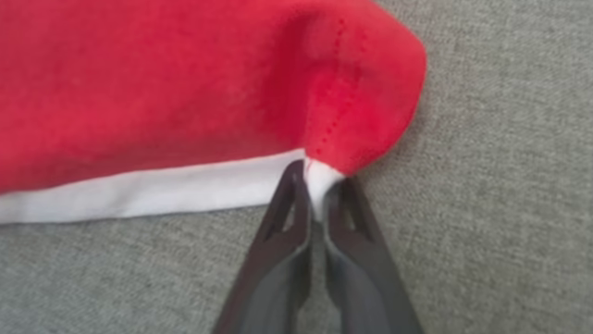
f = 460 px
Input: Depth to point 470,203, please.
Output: Roughly 8.1 centimetres from the viewpoint.
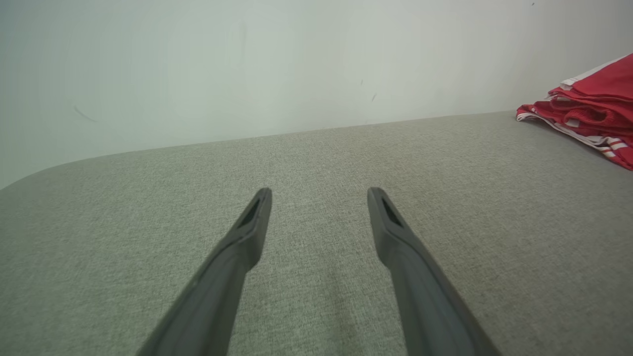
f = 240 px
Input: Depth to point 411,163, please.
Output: Roughly 25.6 centimetres from the viewpoint.
